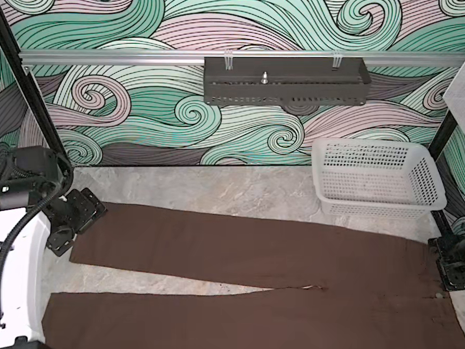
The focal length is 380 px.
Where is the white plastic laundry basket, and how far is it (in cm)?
(352, 179), 121.6 cm
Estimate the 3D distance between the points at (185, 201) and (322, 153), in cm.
46.2
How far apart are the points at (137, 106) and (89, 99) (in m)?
0.139
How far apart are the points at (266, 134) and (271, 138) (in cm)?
2.3
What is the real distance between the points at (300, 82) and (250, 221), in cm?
41.3
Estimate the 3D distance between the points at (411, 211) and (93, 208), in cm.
83.5
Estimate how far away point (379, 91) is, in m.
1.087
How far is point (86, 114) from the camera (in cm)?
113.7
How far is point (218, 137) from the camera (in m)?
1.211
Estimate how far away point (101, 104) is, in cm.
111.7
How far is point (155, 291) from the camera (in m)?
0.966
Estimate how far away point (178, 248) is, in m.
1.038
